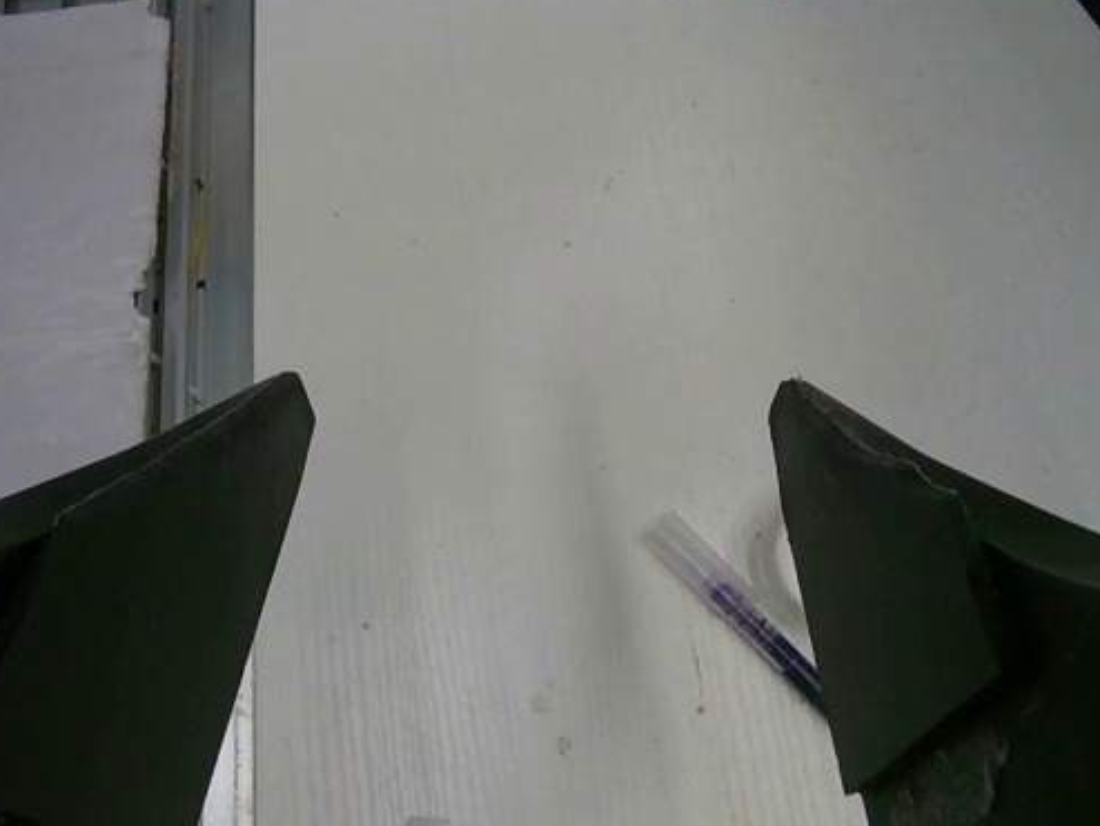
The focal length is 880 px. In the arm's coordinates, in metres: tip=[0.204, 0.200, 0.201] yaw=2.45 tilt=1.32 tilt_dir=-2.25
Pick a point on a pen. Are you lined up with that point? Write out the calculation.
Pen: pixel (735, 595)
Spot straight below the gripper: (566, 565)
Error right in the picture ≈ 0.061 m
Error up in the picture ≈ -0.011 m
Picture right, in the arm's axes = (cos(yaw), sin(yaw)) = (cos(2.45), sin(2.45)) = (-0.770, 0.638)
Picture up, in the arm's axes = (-sin(yaw), cos(yaw)) = (-0.638, -0.770)
Move = error right * picture right + error up * picture up = 0.061 * (-0.770, 0.638) + (-0.011) * (-0.638, -0.770) = (-0.040, 0.047) m
Target = tip + move = (0.204, 0.200) + (-0.040, 0.047) = (0.164, 0.247) m
Distance to move = sqrt((-0.040)^2 + 0.047^2) = 0.062 m
Lined up (within 0.02 m)? 0.062 >= 0.02, so no
